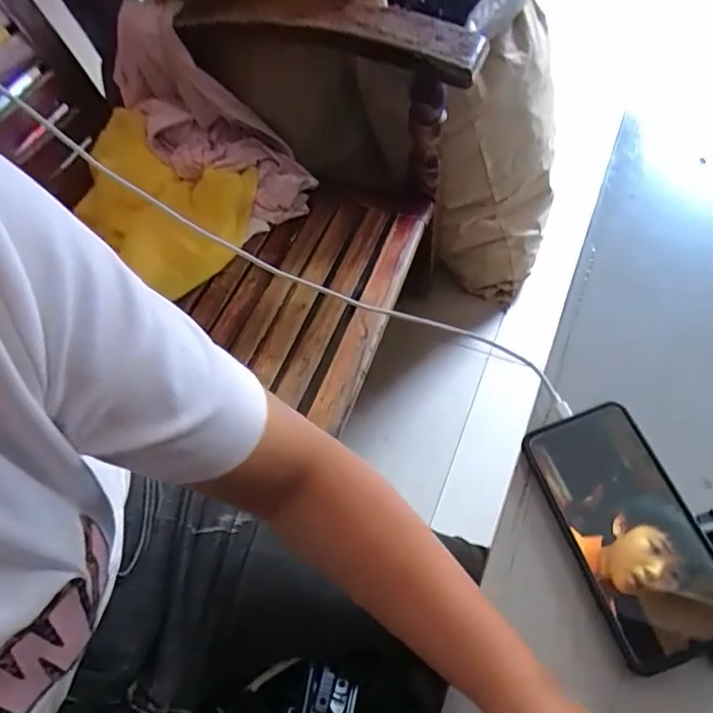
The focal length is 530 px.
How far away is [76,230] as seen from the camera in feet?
0.747

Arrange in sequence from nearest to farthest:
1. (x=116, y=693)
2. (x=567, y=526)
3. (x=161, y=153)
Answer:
(x=567, y=526)
(x=116, y=693)
(x=161, y=153)

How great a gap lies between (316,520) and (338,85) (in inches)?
35.41

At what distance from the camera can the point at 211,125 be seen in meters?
0.955

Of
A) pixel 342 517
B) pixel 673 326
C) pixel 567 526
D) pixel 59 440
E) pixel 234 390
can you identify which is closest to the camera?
pixel 59 440

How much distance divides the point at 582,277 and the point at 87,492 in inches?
16.16

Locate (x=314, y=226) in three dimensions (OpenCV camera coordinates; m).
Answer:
(-0.066, -0.226, 1.019)

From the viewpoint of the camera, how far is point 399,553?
0.928 feet

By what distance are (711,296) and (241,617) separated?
505mm

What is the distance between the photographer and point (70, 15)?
940 millimetres

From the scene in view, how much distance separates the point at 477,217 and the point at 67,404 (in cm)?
96.0

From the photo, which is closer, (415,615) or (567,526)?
(415,615)

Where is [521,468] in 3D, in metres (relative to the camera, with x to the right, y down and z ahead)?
(0.121, 0.082, 0.365)

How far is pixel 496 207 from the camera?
1023 mm

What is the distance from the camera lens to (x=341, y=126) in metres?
1.104

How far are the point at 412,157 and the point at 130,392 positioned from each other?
2.494 feet

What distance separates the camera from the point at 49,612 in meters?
0.240

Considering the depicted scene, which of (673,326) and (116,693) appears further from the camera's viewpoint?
(673,326)

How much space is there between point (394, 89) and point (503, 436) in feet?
1.984

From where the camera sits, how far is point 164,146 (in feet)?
3.051

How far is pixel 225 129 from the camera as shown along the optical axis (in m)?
0.956

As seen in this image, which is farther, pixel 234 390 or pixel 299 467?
pixel 299 467

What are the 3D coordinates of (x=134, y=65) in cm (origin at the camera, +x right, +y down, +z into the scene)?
(-33.1, -43.8, 94.2)
